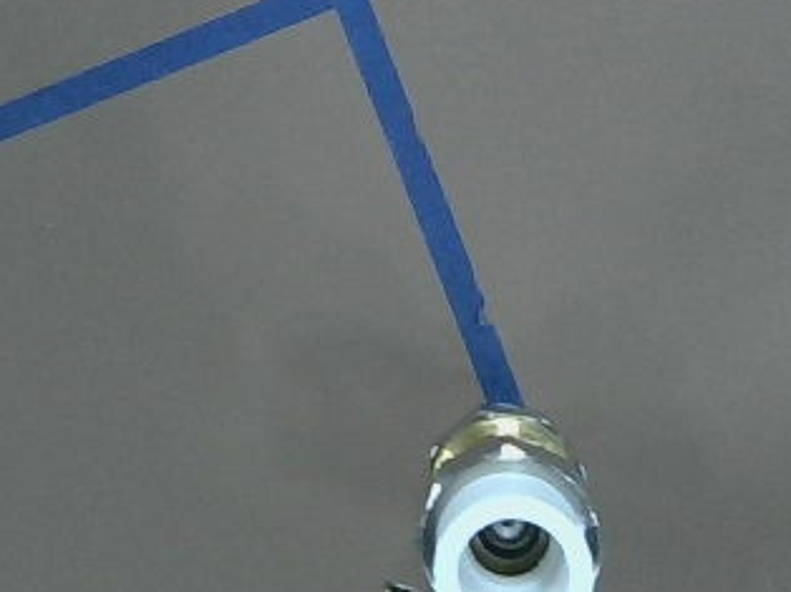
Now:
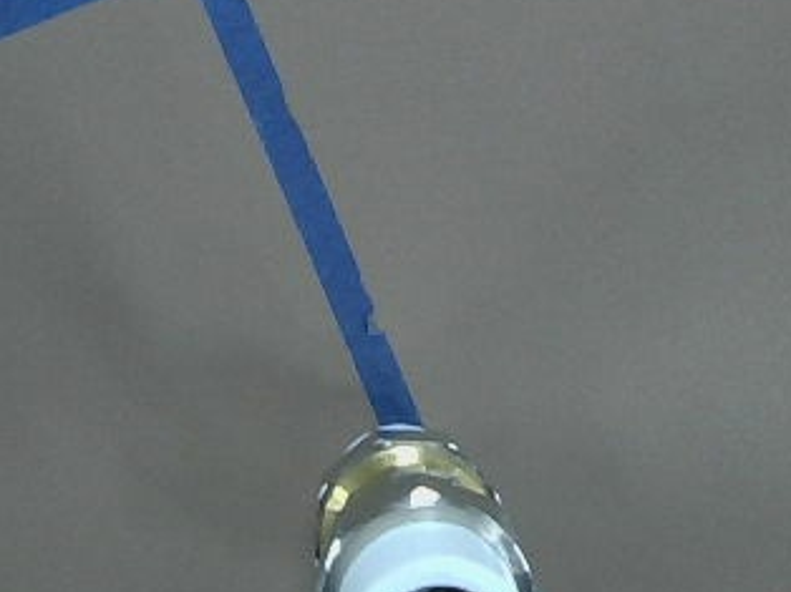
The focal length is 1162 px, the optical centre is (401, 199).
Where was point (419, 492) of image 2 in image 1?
[507, 448]
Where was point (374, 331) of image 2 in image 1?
[484, 323]
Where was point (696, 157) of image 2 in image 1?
[774, 181]
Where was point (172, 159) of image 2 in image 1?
[319, 171]
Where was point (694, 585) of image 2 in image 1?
[763, 563]
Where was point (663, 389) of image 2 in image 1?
[740, 385]
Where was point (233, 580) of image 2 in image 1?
[357, 528]
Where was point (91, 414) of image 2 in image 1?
[246, 381]
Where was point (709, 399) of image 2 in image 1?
[781, 396]
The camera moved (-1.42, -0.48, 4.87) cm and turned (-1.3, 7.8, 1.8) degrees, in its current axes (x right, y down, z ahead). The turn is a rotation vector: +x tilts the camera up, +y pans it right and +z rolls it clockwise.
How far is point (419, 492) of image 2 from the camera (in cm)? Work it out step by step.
In image 1: (507, 448)
Lens distortion: small
Corrected for the turn = (507, 448) rotated by (1.3, -7.8, -1.8) degrees = (356, 419)
Shift in y = 419 − 492 = -73 px
Pixels from centre = 419 − 199 = 220 px
Depth = (focal length × move down − pixels from centre × move ahead) ÷ shift = (1162 × (-0.48) − 220 × 4.87) ÷ (-73) = (-557.76 − 1071.4) ÷ (-73) = -1629.16 ÷ (-73) = 22.3 cm
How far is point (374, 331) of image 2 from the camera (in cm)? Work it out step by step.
In image 1: (484, 323)
Lens distortion: small
Corrected for the turn = (484, 323) rotated by (1.3, -7.8, -1.8) degrees = (329, 296)
Shift in x = 329 − 374 = -45 px
Pixels from centre = 329 − 401 = -72 px
Depth = (focal length × move right − pixels from centre × move ahead) ÷ shift = (1162 × (-1.42) − (-72) × 4.87) ÷ (-45) = (-1650.04 − (-350.64)) ÷ (-45) = -1299.4 ÷ (-45) = 28.9 cm
